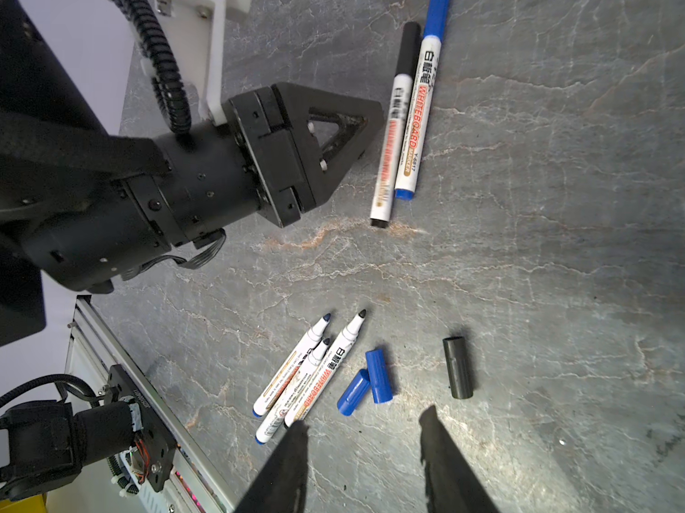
Prompt: how much left or right till im lined up with the black pen cap @ 457,368
(in centimeters) Just the number. Use signs: + is right.
Response: +5.9

Prompt: Report the distance the black pen cap @ 457,368 lies ahead of the fingertips along the gripper's heading. (in centimeters) Just the number.
Response: 8.1

